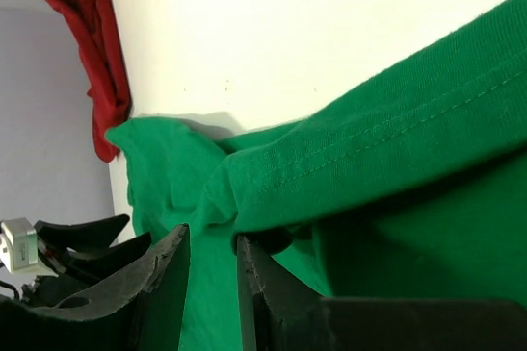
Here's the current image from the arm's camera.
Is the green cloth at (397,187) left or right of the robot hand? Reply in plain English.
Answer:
With respect to the fingers, the green cloth is located on the right.
